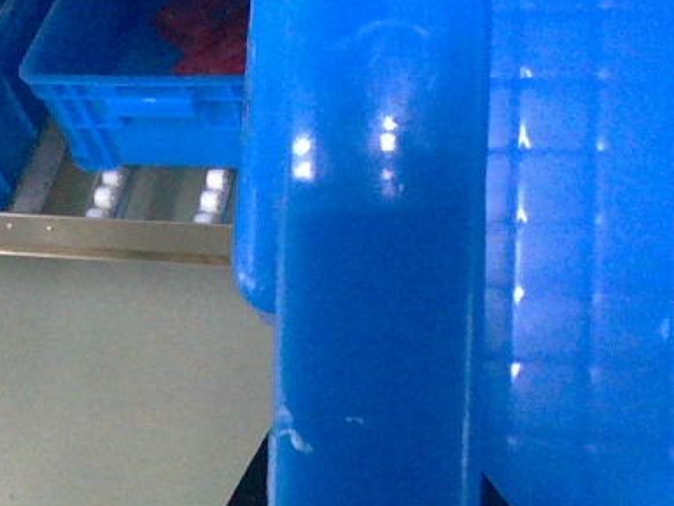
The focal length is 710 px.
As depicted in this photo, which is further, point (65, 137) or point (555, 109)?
point (65, 137)

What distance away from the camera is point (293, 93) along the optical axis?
6.5cm

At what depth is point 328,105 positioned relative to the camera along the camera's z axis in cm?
6.5

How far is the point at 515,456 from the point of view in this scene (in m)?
0.21

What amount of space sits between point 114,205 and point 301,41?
0.87 m

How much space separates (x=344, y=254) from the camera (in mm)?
63

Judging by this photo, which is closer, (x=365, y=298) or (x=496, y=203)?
(x=365, y=298)

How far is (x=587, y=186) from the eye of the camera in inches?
8.53

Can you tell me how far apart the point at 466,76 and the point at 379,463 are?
0.04 meters

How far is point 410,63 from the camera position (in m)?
0.07

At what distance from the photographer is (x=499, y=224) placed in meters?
0.23

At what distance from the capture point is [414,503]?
6.1 centimetres

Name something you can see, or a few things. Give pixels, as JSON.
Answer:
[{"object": "shelved blue bins", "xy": [135, 48]}]

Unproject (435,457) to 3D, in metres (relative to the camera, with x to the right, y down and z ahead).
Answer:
(0.008, 0.018, 0.062)

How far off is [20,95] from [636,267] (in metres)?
0.83

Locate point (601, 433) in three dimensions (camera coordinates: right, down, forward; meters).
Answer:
(0.075, 0.052, 0.205)

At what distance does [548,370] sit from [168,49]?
813mm

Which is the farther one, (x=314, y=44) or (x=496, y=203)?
(x=496, y=203)
